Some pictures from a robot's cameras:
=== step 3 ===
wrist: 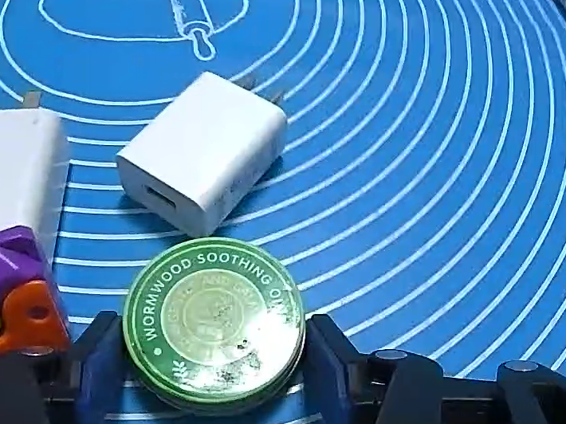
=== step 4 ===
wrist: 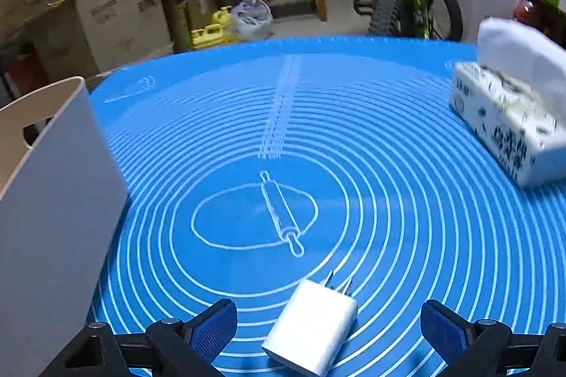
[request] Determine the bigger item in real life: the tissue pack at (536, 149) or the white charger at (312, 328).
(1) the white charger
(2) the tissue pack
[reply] 2
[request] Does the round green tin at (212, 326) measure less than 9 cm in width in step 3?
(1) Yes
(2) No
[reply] 1
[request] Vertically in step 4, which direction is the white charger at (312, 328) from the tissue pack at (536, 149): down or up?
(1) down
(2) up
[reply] 1
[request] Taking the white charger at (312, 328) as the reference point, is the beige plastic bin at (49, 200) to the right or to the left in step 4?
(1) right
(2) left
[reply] 2
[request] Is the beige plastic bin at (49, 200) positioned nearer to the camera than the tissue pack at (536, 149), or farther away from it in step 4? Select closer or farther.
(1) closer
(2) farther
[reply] 1
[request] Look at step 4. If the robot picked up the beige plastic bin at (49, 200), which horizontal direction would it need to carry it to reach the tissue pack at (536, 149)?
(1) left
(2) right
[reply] 2
